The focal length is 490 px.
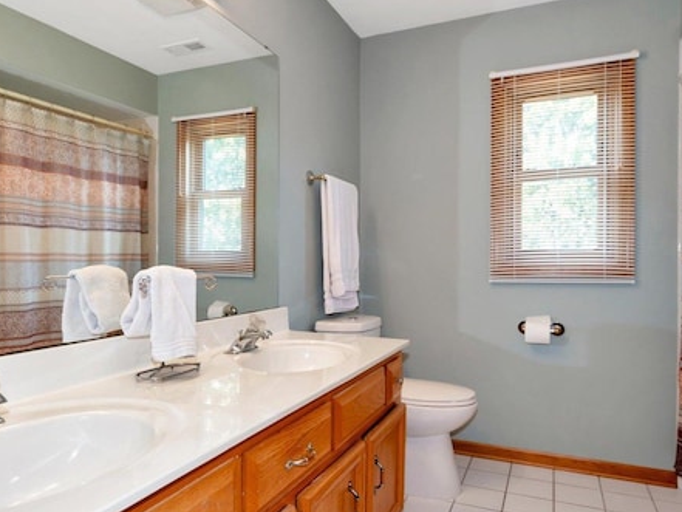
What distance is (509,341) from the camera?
2.63m

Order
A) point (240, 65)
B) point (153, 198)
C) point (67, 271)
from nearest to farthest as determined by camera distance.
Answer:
1. point (67, 271)
2. point (153, 198)
3. point (240, 65)

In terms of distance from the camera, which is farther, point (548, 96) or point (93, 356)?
point (548, 96)

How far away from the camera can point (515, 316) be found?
2611 mm

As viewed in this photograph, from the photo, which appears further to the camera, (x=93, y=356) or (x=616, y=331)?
(x=616, y=331)

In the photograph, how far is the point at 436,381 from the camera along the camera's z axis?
108 inches

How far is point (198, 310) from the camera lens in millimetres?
1641

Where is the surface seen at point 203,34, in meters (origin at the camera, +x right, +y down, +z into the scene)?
(-0.47, -0.76, 1.64)

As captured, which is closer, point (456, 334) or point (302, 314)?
point (302, 314)

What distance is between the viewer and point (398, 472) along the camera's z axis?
6.11 feet

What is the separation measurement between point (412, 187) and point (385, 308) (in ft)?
2.34

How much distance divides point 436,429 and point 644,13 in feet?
7.25

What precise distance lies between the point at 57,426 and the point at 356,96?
243cm

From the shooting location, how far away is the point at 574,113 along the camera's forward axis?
2496mm

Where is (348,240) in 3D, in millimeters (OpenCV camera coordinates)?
(36, -80, 2502)

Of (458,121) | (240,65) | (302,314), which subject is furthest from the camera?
(458,121)

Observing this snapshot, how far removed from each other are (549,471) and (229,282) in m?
1.93

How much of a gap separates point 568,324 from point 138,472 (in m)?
2.33

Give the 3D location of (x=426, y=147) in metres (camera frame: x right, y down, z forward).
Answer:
(0.48, -0.61, 2.78)

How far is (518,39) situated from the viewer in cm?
261

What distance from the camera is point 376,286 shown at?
2.89m

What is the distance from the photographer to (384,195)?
2878mm

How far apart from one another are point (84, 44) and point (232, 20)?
26.8 inches
